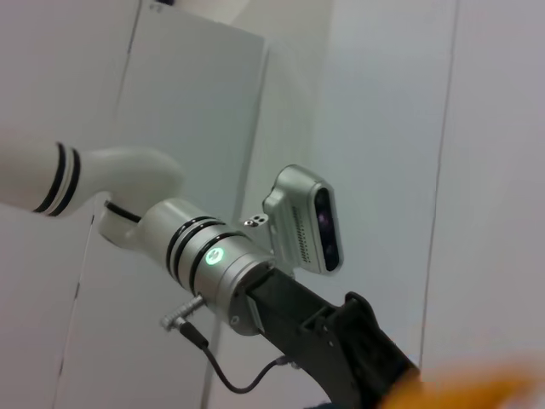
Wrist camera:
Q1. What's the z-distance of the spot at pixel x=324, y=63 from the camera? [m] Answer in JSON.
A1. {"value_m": 1.007}

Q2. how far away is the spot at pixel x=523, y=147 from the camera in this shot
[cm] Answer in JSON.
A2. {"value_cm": 54.0}

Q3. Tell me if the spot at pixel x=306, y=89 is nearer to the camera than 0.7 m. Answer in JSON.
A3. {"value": false}

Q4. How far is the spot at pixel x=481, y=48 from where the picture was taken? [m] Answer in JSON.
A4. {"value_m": 0.624}

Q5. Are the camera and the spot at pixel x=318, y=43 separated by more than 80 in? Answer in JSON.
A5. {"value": false}

